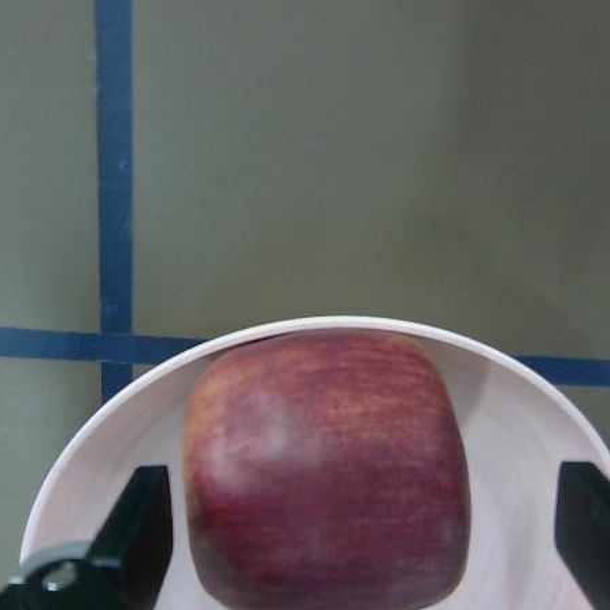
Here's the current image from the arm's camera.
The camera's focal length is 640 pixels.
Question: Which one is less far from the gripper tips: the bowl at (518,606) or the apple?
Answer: Looks like the apple.

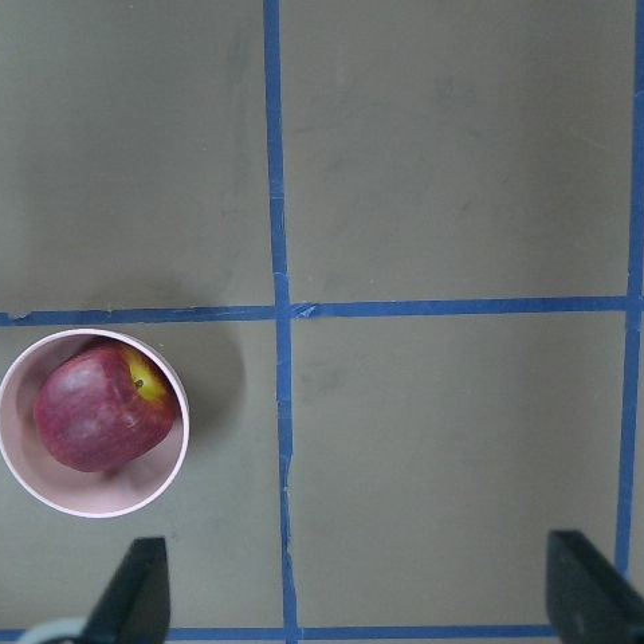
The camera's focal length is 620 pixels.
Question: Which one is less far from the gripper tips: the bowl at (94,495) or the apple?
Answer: Looks like the apple.

